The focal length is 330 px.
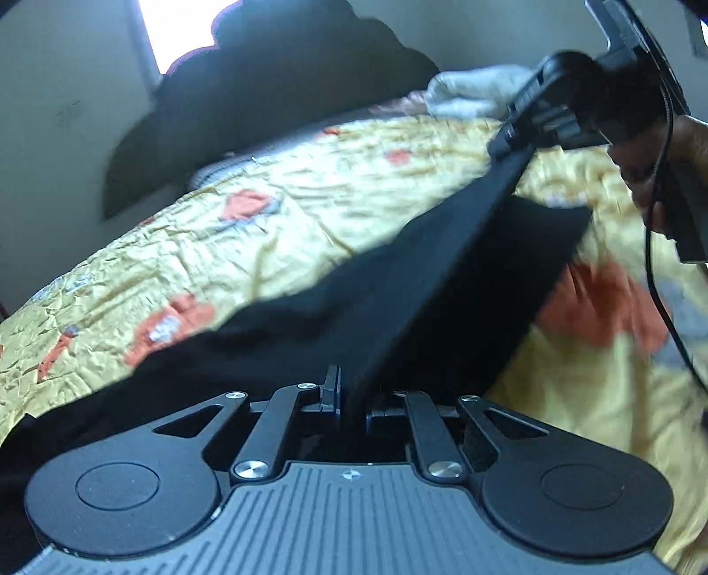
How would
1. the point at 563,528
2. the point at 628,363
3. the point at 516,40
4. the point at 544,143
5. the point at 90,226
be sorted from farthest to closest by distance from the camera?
1. the point at 516,40
2. the point at 90,226
3. the point at 544,143
4. the point at 628,363
5. the point at 563,528

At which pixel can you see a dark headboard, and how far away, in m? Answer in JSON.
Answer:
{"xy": [266, 89], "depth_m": 1.210}

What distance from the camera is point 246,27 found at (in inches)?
40.55

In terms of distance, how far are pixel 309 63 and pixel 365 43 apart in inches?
14.16

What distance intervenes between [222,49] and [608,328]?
1.56 m

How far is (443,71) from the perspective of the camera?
1.69 metres

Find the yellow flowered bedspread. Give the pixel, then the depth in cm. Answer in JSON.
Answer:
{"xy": [288, 235], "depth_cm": 33.8}

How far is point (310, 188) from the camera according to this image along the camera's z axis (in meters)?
0.45

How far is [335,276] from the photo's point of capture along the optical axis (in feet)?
0.80

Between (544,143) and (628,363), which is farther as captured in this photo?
(544,143)

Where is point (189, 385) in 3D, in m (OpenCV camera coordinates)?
(-0.101, 0.053, 0.182)

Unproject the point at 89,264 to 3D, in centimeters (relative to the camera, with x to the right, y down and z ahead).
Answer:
(-53.8, -7.1, 51.6)

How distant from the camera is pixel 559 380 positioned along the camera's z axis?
13.3 cm

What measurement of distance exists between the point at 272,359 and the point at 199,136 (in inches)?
52.75

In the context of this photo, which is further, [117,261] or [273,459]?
[117,261]

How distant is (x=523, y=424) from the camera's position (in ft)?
0.26

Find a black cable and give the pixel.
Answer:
(649, 259)

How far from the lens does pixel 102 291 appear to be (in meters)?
0.37

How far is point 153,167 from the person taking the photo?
43.33 inches

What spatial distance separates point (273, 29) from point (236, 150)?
61.6 cm
